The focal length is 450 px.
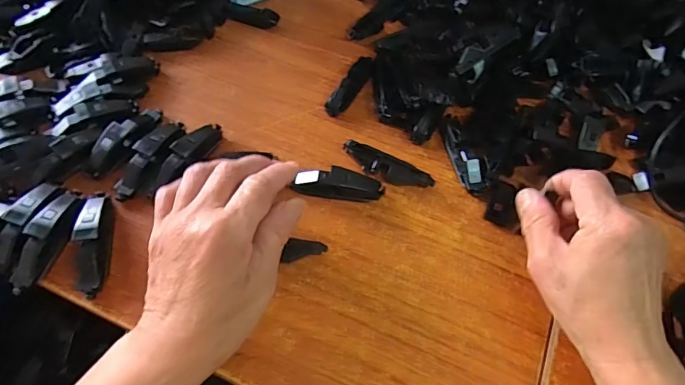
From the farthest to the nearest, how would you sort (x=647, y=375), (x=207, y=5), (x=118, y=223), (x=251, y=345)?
(x=207, y=5) > (x=118, y=223) > (x=251, y=345) > (x=647, y=375)

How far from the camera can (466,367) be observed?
31.4cm

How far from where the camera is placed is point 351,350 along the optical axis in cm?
31.4

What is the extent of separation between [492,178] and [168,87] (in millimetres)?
306

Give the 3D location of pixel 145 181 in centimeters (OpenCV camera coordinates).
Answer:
(-15.8, -0.9, 36.2)

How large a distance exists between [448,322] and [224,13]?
0.368 meters

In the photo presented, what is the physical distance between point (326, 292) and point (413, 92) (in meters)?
0.193

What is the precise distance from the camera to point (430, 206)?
1.230 feet

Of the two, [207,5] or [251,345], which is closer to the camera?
[251,345]

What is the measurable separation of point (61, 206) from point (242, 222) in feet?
0.556

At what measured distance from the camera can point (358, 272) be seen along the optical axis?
34.4cm

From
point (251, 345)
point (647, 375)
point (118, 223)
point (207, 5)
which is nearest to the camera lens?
point (647, 375)

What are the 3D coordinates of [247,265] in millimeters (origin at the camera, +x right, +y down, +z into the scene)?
(-58, 45, 275)

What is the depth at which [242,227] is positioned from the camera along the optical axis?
10.64 inches

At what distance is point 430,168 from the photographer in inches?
15.51

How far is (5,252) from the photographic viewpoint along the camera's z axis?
32.5cm

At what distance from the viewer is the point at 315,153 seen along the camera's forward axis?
398mm

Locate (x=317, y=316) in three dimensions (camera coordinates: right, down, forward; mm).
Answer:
(-18, 89, 325)

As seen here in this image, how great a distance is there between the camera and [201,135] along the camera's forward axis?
379 millimetres

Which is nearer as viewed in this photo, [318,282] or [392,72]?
[318,282]

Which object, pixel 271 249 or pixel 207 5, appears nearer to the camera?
pixel 271 249

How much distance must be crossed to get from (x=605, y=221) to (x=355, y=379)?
0.617ft

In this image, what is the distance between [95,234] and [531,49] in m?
0.414
